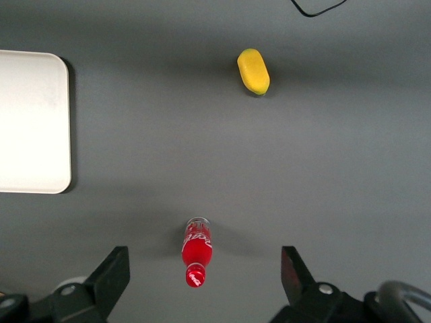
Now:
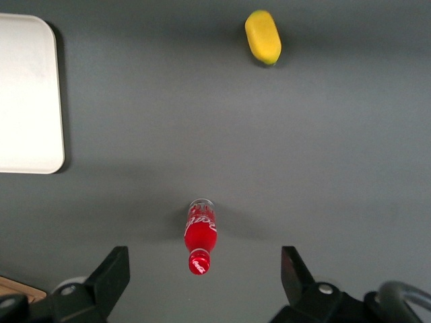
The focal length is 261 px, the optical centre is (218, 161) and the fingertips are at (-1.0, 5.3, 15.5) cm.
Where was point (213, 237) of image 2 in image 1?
[208, 253]
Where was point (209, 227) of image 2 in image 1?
[204, 243]
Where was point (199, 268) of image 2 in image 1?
[195, 281]
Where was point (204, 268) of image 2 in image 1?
[200, 281]
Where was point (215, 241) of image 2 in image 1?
[210, 256]
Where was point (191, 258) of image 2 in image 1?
[188, 271]
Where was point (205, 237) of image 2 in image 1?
[201, 252]
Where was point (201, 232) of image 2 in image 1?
[197, 248]
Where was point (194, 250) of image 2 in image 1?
[191, 264]
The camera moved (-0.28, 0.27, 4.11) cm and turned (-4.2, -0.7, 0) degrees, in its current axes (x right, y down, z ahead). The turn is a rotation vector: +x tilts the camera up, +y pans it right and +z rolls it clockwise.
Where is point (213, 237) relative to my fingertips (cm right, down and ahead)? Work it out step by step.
Match in image 1: (208, 253)
Lens distortion: small
Without the rotation = (208, 253) rotated by (4.2, 0.7, 0) degrees = (211, 232)
Shift in y = 232 − 237 = -5 px, too small to triangulate
Estimated depth ≈ 38.7 cm
Right of the camera = (x − centre x) × depth / focal length = (213 − 218) × 38.7 / 261 = -0.7 cm
Down from the camera = (y − centre y) × depth / focal length = (237 − 161) × 38.7 / 261 = 11.3 cm
Offset = (right, down, depth) − fingertips = (-0.7, 11.3, 38.7) − (-1.0, 5.3, 15.5) = (0.3, 6.0, 23.2) cm
Would the fingertips close on that exact spot? no
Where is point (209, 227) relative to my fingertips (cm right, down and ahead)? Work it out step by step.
Match in image 1: (204, 243)
Lens distortion: small
Without the rotation = (204, 243) rotated by (4.2, 0.7, 0) degrees = (207, 222)
Shift in y = 222 − 227 = -5 px, too small to triangulate
Estimated depth ≈ 39.9 cm
Right of the camera = (x − centre x) × depth / focal length = (209 − 218) × 39.9 / 261 = -1.4 cm
Down from the camera = (y − centre y) × depth / focal length = (227 − 161) × 39.9 / 261 = 10.1 cm
Offset = (right, down, depth) − fingertips = (-1.4, 10.1, 39.9) − (-1.0, 5.3, 15.5) = (-0.4, 4.8, 24.4) cm
Would the fingertips close on that exact spot? no
